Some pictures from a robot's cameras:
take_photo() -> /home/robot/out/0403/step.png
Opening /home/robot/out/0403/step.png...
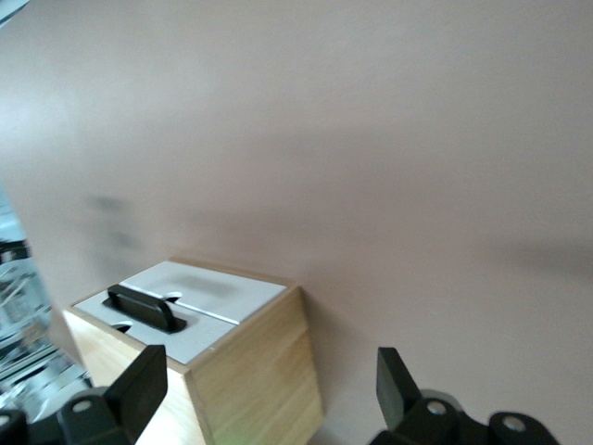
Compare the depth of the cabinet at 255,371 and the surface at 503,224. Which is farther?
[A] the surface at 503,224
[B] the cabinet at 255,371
[B] the cabinet at 255,371
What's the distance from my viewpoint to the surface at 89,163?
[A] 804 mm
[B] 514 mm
[A] 804 mm
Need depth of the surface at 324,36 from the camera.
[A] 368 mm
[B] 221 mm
[A] 368 mm
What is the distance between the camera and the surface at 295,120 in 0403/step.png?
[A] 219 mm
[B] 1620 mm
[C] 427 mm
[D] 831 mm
[C] 427 mm
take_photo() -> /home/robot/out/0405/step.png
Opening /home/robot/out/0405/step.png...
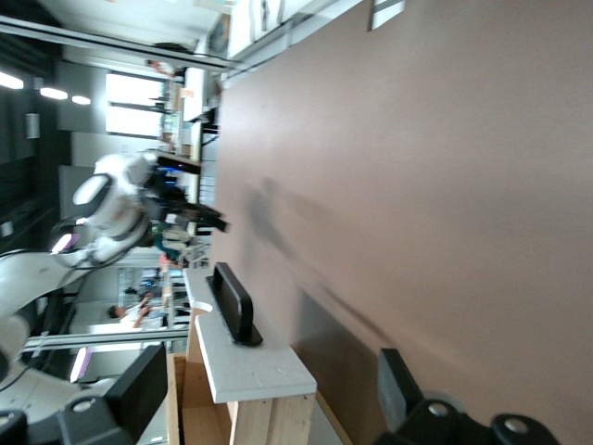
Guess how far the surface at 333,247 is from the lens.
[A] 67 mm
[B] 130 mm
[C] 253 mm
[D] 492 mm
[D] 492 mm
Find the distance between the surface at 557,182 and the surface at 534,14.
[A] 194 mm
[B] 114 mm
[B] 114 mm
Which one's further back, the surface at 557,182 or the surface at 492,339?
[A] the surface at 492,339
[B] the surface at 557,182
[A] the surface at 492,339
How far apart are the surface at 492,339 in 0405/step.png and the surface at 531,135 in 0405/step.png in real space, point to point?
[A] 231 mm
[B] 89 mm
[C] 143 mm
[C] 143 mm
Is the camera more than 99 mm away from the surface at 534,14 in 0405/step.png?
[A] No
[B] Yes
[B] Yes
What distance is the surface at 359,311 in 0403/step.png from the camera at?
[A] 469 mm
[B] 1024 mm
[A] 469 mm
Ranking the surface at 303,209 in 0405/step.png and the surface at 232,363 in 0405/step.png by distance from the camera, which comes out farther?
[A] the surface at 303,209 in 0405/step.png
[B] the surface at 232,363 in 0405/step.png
[A] the surface at 303,209 in 0405/step.png
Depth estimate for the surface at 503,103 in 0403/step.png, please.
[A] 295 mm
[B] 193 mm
[A] 295 mm
